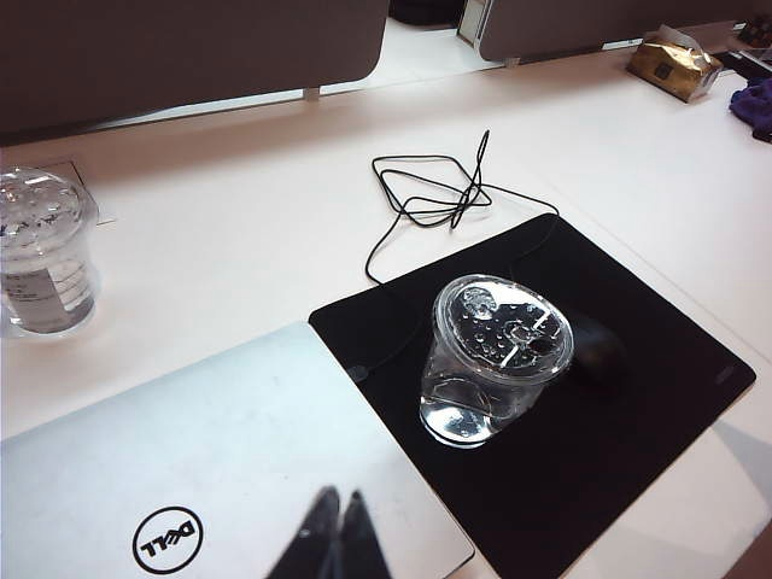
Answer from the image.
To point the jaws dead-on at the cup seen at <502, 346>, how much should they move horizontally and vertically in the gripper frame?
Right: 8 centimetres and down: 13 centimetres.
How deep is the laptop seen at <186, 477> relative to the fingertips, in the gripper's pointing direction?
19 centimetres.
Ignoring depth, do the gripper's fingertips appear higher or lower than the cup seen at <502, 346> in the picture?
Lower.
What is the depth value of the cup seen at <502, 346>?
36 centimetres.
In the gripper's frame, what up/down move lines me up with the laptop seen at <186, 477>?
Down: 21 centimetres.
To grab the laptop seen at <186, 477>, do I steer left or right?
Left.
